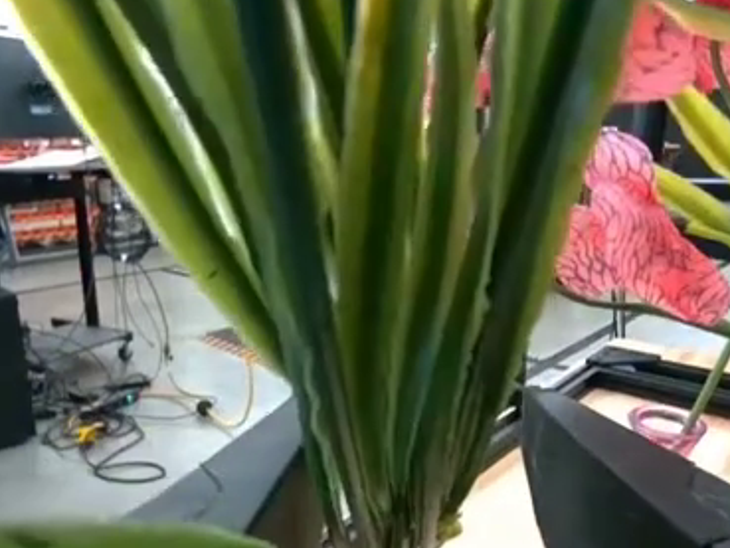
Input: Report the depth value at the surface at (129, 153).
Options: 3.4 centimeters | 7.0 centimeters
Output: 7.0 centimeters
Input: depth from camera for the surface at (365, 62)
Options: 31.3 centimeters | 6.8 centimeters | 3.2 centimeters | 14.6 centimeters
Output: 6.8 centimeters
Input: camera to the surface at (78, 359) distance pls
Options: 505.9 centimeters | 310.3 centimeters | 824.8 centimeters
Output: 310.3 centimeters
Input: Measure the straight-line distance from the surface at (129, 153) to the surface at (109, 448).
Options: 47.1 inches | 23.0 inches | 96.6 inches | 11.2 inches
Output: 96.6 inches
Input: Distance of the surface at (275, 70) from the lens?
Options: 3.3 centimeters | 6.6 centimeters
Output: 6.6 centimeters
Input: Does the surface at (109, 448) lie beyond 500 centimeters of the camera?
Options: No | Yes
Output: No
